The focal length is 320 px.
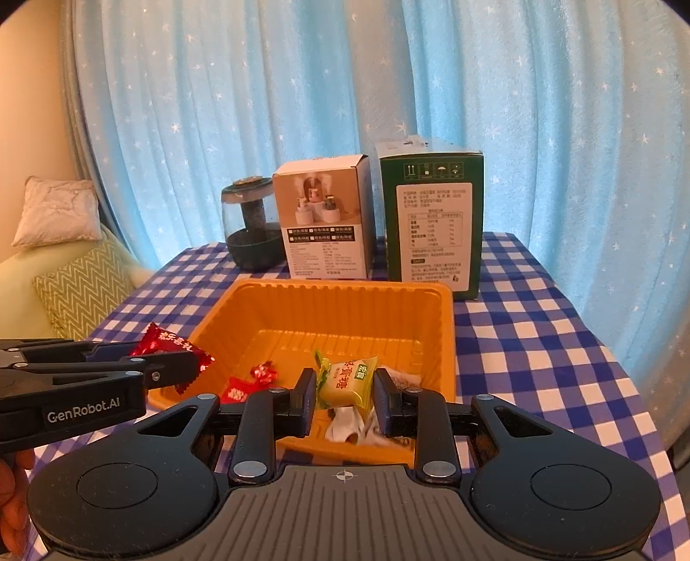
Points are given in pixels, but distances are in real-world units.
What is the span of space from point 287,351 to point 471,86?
0.585 metres

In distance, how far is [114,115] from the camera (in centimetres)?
88.0

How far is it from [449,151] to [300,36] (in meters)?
0.547

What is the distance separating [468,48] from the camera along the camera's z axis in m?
0.453

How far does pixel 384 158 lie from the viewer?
347 millimetres

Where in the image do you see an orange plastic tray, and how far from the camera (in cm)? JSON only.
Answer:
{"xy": [345, 297], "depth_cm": 37.6}

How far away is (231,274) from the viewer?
0.596 metres

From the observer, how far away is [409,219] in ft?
1.248

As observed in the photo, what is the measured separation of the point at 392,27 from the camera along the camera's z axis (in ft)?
1.472

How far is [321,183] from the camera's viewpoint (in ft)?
1.489

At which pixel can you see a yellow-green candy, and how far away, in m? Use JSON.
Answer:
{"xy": [345, 381], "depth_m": 0.136}

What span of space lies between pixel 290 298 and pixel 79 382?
0.317 m

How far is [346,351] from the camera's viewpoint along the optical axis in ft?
1.233

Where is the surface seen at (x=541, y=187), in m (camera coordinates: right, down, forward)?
(0.441, -0.248, 0.595)

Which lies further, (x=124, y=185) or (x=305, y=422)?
(x=124, y=185)

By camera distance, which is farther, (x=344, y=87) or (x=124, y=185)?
(x=124, y=185)

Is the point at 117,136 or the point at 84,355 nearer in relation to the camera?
the point at 84,355

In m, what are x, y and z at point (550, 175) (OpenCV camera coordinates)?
(0.461, -0.274, 0.574)

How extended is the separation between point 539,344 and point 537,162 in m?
0.414
